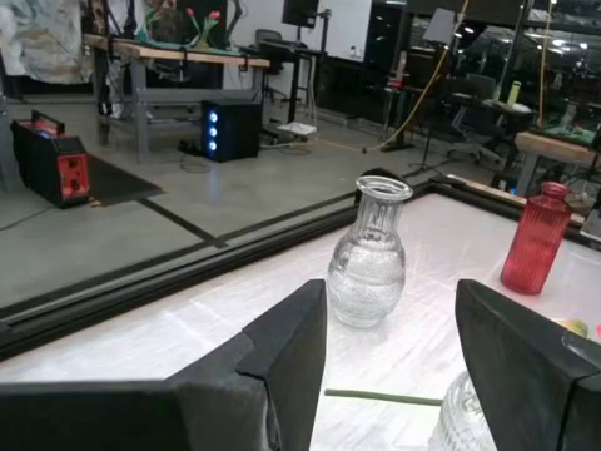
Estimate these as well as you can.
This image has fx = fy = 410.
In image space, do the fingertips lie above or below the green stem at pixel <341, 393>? above
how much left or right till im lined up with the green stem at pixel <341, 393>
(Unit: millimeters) left: 21 millimeters
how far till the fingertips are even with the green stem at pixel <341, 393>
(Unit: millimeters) 145 millimeters
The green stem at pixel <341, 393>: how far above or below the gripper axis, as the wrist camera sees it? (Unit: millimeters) down: 163 millimeters
